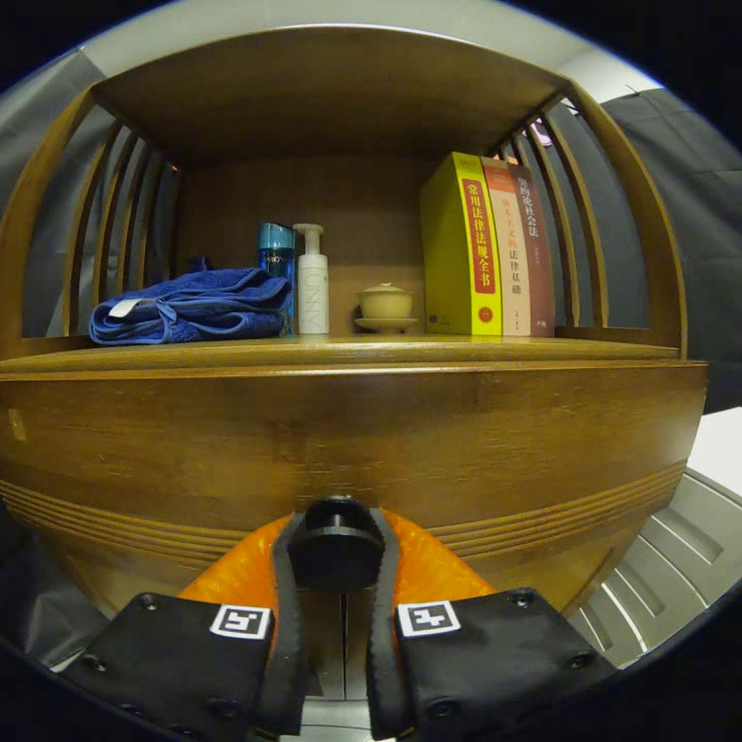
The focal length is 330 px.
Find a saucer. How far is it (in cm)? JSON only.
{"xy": [377, 323], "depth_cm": 44.9}
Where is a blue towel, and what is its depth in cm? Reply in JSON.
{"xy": [217, 305], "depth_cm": 26.2}
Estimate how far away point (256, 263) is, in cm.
51.0
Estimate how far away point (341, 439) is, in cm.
16.5
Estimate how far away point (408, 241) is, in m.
0.512
